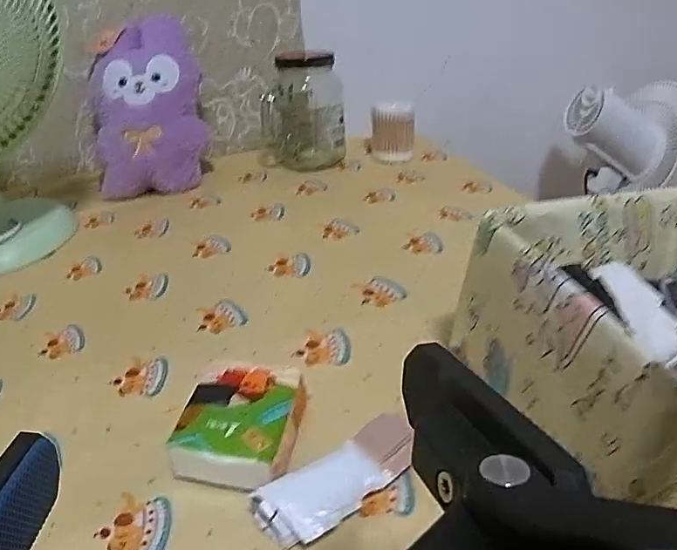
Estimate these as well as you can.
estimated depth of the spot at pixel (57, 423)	28 centimetres
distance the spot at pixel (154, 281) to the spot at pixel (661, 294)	37 centimetres
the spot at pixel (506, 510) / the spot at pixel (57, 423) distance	29 centimetres
